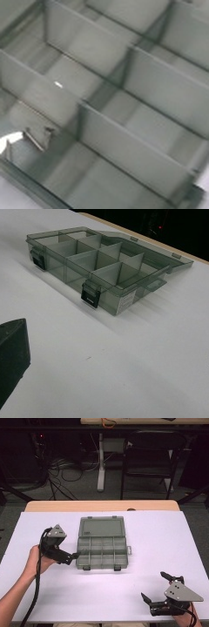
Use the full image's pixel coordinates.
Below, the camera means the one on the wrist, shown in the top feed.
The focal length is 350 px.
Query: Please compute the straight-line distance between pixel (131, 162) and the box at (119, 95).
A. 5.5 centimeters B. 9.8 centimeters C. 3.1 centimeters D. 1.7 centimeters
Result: A.
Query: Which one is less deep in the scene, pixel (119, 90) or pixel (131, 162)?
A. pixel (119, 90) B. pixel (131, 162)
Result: B.
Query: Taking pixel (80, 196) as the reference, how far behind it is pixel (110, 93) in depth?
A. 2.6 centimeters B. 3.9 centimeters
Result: B.
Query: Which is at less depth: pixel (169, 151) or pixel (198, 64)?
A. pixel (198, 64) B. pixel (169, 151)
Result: B.
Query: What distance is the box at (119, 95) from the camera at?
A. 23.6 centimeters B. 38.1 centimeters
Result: A.
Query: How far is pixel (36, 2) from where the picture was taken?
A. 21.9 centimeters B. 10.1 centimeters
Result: A.
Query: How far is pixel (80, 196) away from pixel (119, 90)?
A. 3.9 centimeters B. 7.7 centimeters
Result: B.
